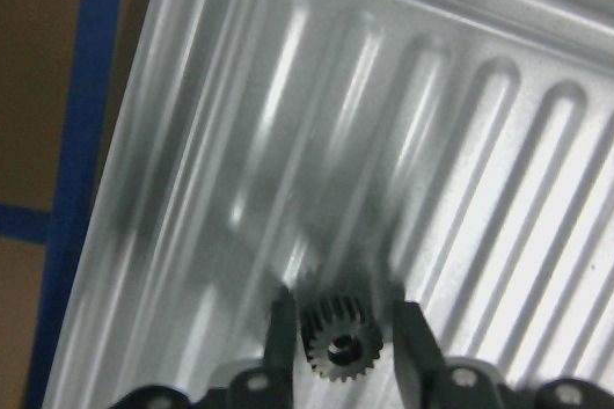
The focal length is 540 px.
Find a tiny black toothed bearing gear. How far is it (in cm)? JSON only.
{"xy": [342, 337], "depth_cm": 15.1}
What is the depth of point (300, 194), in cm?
15.1
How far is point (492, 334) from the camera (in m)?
0.162
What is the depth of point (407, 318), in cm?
14.5
